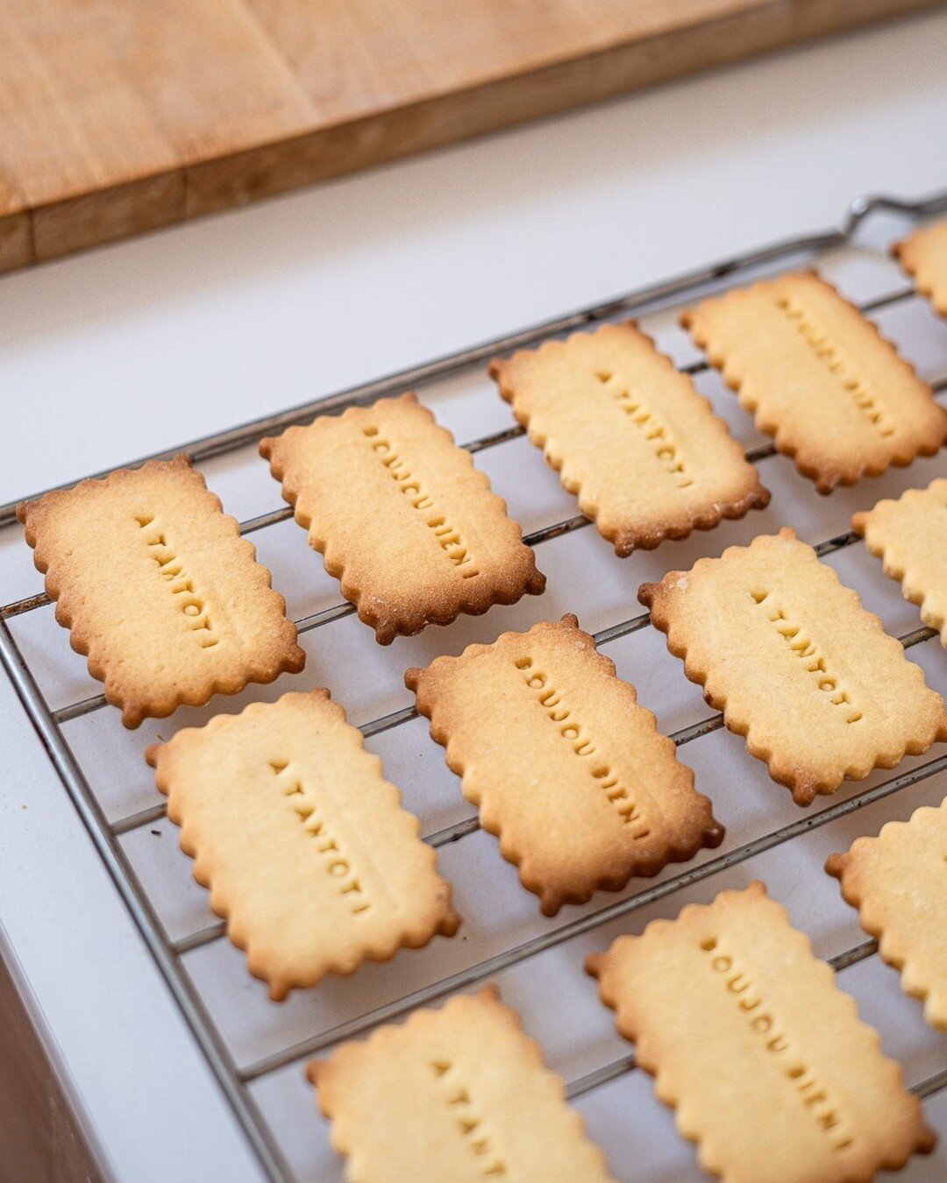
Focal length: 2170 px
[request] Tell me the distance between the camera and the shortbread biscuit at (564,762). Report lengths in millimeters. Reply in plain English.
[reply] The depth of the shortbread biscuit at (564,762) is 418 mm.
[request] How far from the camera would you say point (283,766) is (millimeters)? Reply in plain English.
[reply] From the lens, point (283,766) is about 414 mm away.
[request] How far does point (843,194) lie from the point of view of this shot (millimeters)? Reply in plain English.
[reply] The distance between the lens and point (843,194) is 543 mm.
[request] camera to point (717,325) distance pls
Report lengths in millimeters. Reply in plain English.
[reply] Relative to the camera, point (717,325) sits at a depth of 492 mm.
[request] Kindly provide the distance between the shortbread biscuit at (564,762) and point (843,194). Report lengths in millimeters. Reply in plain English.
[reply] Measured point to point, the shortbread biscuit at (564,762) and point (843,194) are 197 mm apart.
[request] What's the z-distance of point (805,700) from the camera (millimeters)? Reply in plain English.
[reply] The z-distance from the camera to point (805,700) is 432 mm.
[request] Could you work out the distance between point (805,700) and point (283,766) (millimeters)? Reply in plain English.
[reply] The estimated distance from point (283,766) to point (805,700) is 105 mm.
